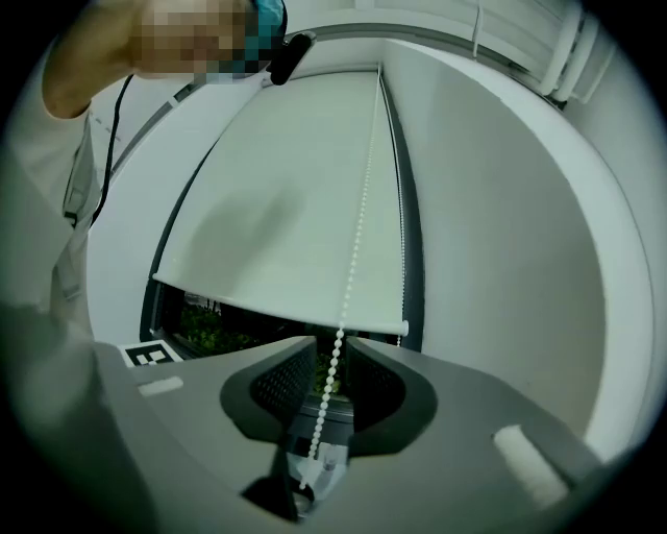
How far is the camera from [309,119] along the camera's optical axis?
38.2 centimetres

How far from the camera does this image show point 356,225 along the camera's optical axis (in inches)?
10.53

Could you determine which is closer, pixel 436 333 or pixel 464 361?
pixel 464 361

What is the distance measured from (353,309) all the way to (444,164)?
0.25 m

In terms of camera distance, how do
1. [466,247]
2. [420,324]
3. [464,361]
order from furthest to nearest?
[420,324], [466,247], [464,361]

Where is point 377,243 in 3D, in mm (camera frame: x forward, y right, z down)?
(256, 72, -35)

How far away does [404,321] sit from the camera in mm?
219

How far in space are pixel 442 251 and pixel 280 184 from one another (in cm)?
32.9

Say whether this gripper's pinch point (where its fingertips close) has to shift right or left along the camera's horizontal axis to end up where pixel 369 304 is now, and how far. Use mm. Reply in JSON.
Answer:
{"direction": "right", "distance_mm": 59}

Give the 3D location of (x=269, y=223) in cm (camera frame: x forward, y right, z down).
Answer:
(28.4, -12.5, -7.8)

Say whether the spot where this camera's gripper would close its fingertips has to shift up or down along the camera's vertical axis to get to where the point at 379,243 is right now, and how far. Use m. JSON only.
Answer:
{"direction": "up", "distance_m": 0.088}

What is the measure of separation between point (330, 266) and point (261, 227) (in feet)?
0.52

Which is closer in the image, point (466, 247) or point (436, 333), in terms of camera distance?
point (466, 247)

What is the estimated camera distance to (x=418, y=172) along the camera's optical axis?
272 millimetres

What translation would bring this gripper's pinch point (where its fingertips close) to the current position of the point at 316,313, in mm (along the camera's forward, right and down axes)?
(126, -21, 22)

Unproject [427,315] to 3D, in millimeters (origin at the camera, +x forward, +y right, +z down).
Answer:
(211, 140, 77)

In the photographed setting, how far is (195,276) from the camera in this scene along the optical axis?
0.896 feet

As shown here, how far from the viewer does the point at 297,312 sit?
0.773 ft

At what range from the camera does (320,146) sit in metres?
0.33

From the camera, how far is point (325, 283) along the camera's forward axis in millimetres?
245

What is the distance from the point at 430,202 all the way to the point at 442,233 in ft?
0.22

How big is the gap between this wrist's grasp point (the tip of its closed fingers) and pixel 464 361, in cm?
13.7

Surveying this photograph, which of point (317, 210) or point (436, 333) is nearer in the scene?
point (436, 333)

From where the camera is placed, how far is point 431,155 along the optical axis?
20.5cm

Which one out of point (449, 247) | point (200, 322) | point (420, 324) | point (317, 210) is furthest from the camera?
point (200, 322)

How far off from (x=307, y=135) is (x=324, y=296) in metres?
0.42

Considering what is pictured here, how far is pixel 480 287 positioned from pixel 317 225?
24.6 cm
